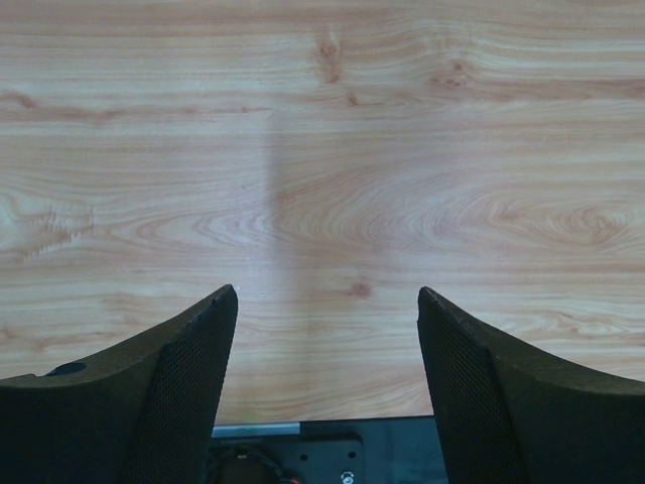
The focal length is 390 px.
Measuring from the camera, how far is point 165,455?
85 millimetres

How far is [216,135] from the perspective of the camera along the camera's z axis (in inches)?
10.93

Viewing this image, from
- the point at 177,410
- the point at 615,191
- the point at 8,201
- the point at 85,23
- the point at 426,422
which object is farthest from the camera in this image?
the point at 426,422

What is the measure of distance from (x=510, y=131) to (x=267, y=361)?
0.843 feet

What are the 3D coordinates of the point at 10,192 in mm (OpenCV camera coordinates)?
(-228, -38, 278)

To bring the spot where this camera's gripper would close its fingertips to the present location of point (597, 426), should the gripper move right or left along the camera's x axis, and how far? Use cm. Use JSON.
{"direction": "right", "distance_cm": 3.6}

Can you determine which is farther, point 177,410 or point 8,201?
point 8,201

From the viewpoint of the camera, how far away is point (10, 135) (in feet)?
0.887

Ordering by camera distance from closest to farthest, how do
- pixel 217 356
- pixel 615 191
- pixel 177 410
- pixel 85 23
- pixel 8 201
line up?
1. pixel 177 410
2. pixel 217 356
3. pixel 85 23
4. pixel 8 201
5. pixel 615 191

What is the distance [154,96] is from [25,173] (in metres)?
0.109

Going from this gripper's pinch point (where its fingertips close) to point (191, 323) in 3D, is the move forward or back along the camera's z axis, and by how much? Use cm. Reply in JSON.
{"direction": "back", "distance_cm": 4.5}

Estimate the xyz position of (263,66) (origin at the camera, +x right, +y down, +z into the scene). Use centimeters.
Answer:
(-4.5, -12.3, 27.0)

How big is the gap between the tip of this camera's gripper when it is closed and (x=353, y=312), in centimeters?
16.7

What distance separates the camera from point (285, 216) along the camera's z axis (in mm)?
293

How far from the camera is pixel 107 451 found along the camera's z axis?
0.207 feet

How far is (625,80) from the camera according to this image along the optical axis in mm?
284

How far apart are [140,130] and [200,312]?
0.211 metres

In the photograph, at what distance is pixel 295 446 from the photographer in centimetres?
33.0

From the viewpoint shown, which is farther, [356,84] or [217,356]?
[356,84]

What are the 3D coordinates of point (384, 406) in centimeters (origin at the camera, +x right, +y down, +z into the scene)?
(4.7, 13.7, 33.1)

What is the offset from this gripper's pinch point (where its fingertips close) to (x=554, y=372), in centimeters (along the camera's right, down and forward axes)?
(4.3, 0.4, -7.6)

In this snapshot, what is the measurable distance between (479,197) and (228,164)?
0.188 m

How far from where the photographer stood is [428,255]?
1.001 ft

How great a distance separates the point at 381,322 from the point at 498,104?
18.5cm

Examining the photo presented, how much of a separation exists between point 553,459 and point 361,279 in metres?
0.245

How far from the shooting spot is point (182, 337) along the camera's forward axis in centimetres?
9.5

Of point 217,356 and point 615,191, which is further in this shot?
point 615,191
